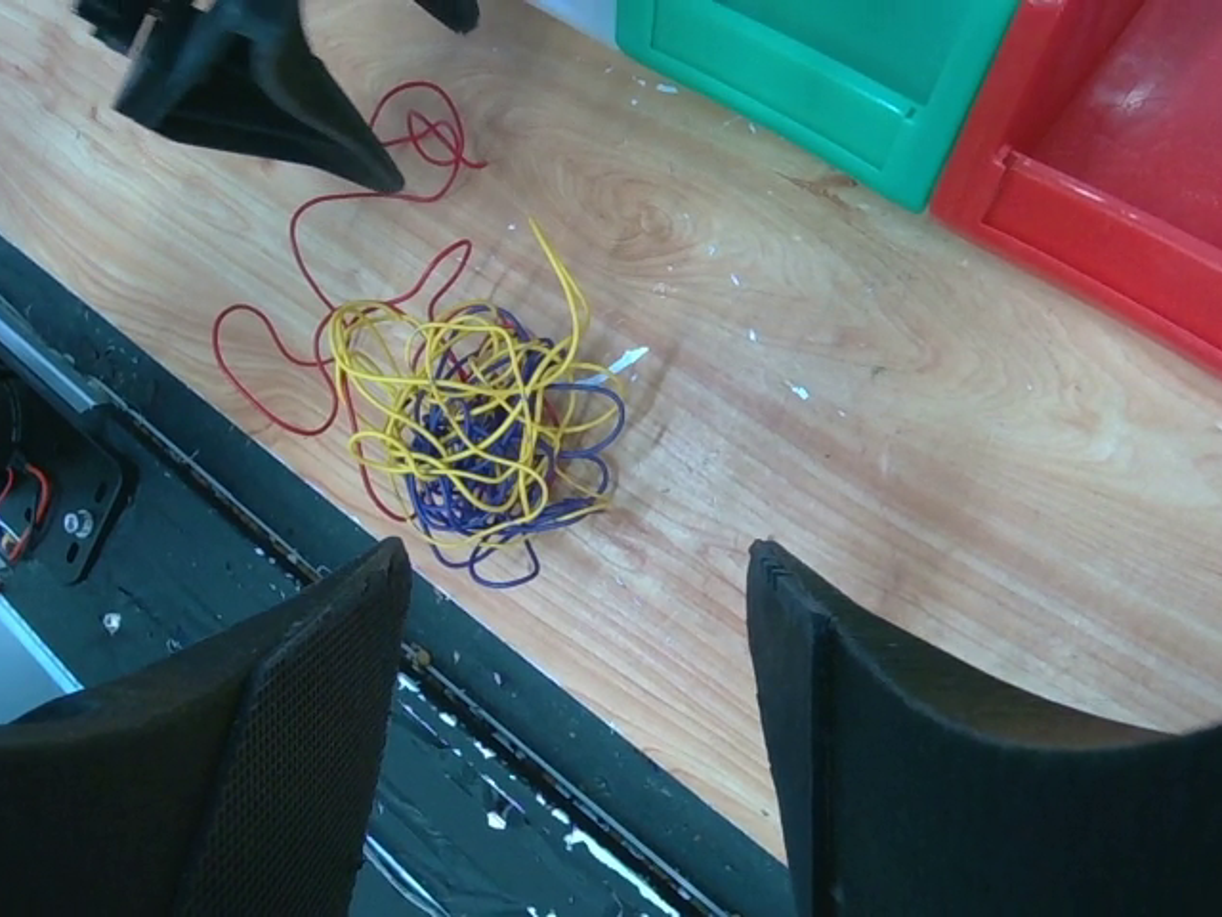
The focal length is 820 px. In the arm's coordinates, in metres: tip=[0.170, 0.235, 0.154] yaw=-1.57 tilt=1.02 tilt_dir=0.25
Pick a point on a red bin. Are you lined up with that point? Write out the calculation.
Red bin: at (1190, 161)
Going straight down, the gripper lands at: (757, 552)
Offset right in the picture: about 0.131 m
Offset up in the picture: about 0.114 m
Picture right, in the arm's axes = (cos(yaw), sin(yaw)) = (cos(-1.57), sin(-1.57)) = (0.001, -1.000)
Picture up, in the arm's axes = (-sin(yaw), cos(yaw)) = (1.000, 0.001)
Move = offset right * picture right + offset up * picture up = 0.131 * (0.001, -1.000) + 0.114 * (1.000, 0.001) = (0.114, -0.131) m
New position = tip + move = (0.170, 0.235) + (0.114, -0.131) = (0.284, 0.104) m
Length of the move = sqrt(0.114^2 + (-0.131)^2) = 0.174 m
Lined up (within 0.02 m)? 0.174 >= 0.02, so no
